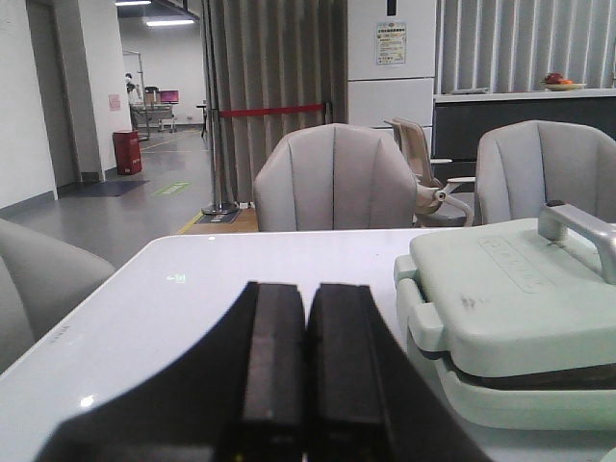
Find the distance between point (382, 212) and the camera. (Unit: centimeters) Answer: 144.2
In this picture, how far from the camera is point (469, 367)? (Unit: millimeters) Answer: 349
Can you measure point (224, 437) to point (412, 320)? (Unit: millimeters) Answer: 374
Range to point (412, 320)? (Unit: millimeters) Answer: 418
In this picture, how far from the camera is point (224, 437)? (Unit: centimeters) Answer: 6.5
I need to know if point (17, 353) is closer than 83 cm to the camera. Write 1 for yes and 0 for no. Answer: 1
